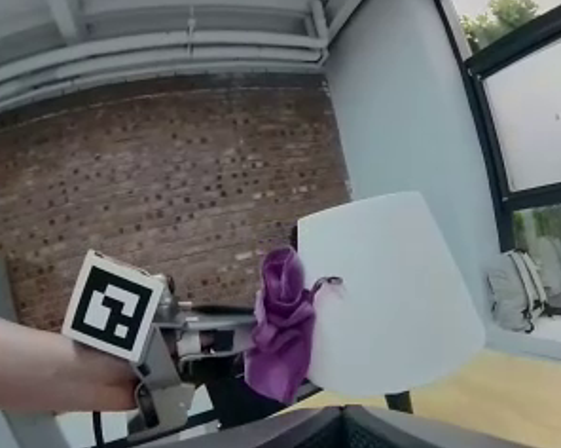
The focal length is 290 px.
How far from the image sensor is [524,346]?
998mm

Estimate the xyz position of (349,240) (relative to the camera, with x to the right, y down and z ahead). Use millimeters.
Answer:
(61, 14, 251)

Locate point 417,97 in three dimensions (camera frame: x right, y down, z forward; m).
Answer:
(0.779, -0.777, 1.531)

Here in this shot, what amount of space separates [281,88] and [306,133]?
44.5 centimetres

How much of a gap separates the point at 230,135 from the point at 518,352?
7.693 ft

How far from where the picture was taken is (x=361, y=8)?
1858mm

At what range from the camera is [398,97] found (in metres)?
1.69

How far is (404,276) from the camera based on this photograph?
8.99 inches

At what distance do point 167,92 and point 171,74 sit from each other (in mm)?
153

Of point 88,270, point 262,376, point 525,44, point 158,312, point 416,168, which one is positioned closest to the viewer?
point 88,270

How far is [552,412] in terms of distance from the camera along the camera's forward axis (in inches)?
9.55

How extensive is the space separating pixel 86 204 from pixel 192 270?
860 millimetres

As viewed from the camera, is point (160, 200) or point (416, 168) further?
point (160, 200)

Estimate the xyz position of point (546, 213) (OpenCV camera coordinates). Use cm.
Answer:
(144.9, -11.0, 116.8)

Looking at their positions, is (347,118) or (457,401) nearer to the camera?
(457,401)

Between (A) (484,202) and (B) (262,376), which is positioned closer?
(B) (262,376)

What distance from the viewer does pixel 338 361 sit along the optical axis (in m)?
0.23

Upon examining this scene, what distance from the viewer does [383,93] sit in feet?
5.94

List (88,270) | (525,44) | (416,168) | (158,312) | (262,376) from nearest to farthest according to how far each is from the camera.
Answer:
(88,270) < (158,312) < (262,376) < (525,44) < (416,168)

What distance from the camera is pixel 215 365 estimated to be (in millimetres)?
270

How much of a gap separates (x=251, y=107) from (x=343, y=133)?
2.576 feet

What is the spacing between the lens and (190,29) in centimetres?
172.5

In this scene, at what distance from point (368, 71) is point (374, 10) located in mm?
437
